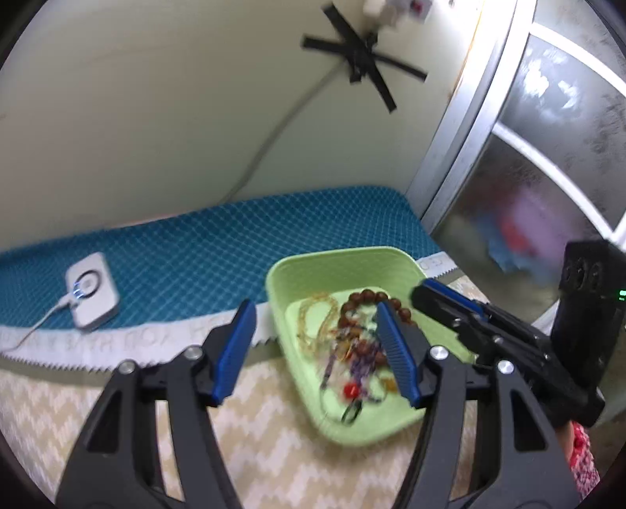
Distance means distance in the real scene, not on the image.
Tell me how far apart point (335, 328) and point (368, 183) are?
29.6cm

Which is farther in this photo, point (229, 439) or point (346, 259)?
point (346, 259)

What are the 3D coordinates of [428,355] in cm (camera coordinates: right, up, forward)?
(4.0, -3.5, 7.2)

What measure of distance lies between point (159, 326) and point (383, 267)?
0.805 ft

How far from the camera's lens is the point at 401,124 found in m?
0.35

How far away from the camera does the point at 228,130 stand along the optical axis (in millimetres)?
240

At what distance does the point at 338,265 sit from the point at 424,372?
183mm

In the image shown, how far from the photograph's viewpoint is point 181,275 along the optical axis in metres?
0.23

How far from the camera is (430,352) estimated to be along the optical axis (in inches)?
2.87

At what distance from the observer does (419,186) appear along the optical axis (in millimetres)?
487

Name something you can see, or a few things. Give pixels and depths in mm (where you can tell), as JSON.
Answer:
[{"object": "blue mat", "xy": [194, 255], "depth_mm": 258}, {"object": "white charger", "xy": [90, 289]}, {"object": "patterned cloth", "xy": [253, 432], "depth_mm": 148}]

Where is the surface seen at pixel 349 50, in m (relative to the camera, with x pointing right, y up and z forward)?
(0.044, 0.248, 0.216)

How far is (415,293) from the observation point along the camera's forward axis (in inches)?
6.18

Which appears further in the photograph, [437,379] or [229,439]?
[229,439]

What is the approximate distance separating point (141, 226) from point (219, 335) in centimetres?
25.5

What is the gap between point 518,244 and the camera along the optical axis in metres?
0.37

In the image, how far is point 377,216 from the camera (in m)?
0.41

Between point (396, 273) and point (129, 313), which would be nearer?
point (129, 313)
